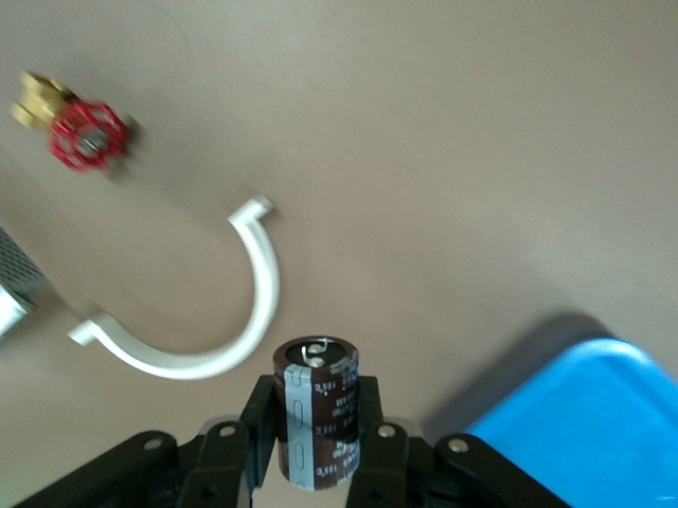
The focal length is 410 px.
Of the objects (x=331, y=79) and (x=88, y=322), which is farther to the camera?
(x=88, y=322)

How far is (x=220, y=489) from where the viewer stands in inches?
3.40

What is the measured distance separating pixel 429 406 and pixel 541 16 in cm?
30.1

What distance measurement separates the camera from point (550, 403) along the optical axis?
33.2 centimetres

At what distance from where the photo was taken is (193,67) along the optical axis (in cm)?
29.3

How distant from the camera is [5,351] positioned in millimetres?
369

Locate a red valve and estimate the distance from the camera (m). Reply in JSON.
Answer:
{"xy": [86, 132], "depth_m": 0.276}

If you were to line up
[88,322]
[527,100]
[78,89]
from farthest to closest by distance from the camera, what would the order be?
1. [88,322]
2. [78,89]
3. [527,100]

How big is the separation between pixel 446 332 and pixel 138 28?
0.322 metres

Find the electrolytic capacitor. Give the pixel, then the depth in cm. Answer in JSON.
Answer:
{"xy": [317, 410], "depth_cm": 13.0}

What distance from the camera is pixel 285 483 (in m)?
0.381

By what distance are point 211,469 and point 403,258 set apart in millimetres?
239

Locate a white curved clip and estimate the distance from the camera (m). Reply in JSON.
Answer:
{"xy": [226, 359], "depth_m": 0.325}

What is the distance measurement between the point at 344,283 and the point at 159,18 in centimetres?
23.2

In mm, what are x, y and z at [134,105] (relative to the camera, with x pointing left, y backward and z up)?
(155, -303, 114)

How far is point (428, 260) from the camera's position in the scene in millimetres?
314

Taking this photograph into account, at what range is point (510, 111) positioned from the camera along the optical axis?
28.2 cm

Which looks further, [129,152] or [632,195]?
[129,152]

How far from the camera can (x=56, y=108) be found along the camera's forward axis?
28.7 centimetres

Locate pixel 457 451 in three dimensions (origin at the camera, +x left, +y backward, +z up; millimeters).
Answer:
(-30, -106, -50)
